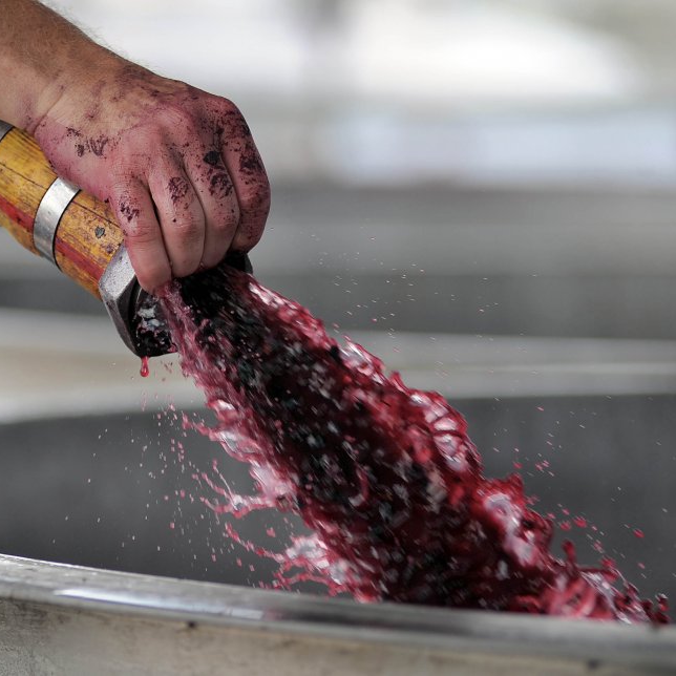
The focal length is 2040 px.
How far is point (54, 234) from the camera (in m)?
1.185
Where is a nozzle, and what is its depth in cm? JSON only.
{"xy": [142, 305], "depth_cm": 116.9}
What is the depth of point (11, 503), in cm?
157.2
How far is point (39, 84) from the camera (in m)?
1.172
